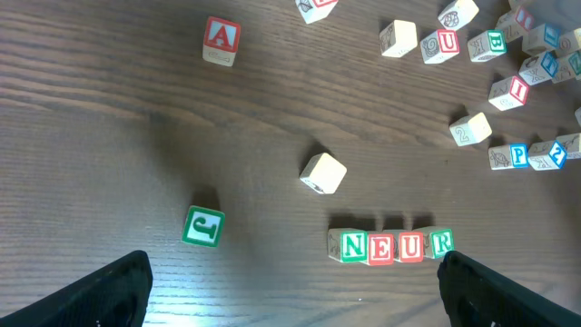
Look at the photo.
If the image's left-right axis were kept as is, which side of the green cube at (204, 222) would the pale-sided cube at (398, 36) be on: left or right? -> right
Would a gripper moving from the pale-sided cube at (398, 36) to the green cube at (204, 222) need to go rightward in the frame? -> no
